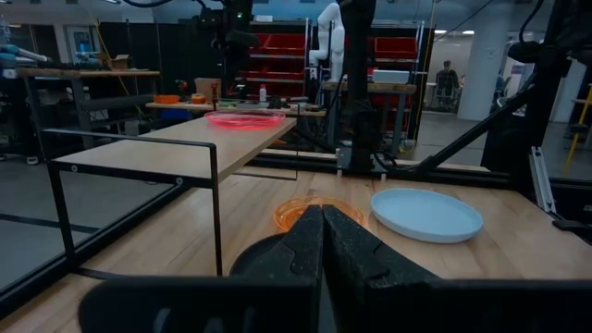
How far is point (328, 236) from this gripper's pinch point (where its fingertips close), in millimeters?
25

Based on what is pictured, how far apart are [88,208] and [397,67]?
3042 millimetres

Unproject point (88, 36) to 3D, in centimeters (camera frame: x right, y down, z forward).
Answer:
(-270.5, -172.5, 382.5)

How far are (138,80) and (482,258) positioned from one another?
402.7 cm

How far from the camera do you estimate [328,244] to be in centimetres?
8.5

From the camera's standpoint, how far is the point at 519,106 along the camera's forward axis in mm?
649

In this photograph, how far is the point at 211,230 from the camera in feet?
1.593

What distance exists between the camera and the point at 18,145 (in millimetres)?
3378

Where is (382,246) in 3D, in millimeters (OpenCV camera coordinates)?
(20, 18, 72)

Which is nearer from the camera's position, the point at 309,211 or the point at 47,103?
the point at 309,211

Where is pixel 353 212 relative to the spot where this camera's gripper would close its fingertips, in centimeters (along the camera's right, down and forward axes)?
(9.4, 6.0, 45.1)

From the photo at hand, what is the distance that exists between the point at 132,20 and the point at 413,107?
3422mm

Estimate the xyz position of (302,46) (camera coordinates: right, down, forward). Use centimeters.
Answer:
(5.0, -125.2, 303.2)

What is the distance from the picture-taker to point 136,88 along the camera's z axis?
3574mm

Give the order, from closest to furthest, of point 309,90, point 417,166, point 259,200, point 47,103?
1. point 259,200
2. point 417,166
3. point 309,90
4. point 47,103

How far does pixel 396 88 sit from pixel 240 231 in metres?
2.449

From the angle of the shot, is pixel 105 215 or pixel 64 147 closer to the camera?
pixel 105 215

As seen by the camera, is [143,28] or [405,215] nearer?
[405,215]

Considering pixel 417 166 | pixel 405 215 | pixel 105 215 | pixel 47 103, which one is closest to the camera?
pixel 405 215

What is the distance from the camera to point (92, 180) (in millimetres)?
2980

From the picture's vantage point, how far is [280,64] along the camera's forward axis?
121.48 inches

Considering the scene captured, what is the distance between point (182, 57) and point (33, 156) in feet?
6.670

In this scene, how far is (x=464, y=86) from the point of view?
12.019 feet

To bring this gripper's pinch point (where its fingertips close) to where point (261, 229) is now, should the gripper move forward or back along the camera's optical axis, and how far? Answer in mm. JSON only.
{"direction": "forward", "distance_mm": 384}

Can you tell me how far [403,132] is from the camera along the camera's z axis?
3.062 metres

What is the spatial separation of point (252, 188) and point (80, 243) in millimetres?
332

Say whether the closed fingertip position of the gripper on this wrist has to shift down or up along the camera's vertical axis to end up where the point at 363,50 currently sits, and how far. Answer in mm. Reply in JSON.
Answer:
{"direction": "up", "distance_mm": 288}
